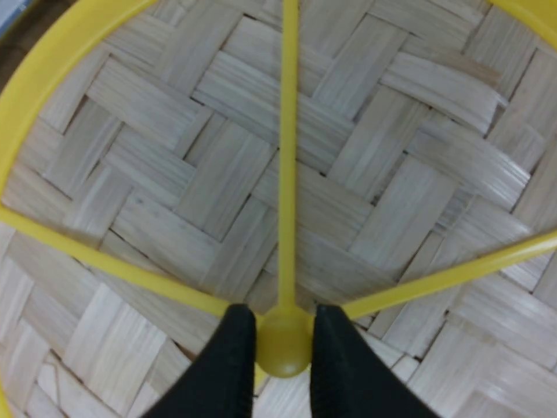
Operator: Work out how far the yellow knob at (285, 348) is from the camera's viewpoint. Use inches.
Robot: 4.5 inches
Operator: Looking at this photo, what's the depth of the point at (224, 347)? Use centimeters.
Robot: 9.4 centimeters
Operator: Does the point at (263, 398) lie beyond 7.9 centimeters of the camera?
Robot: yes
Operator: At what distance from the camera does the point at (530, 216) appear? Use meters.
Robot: 0.135 meters
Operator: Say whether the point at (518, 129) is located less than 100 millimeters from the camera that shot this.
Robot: no
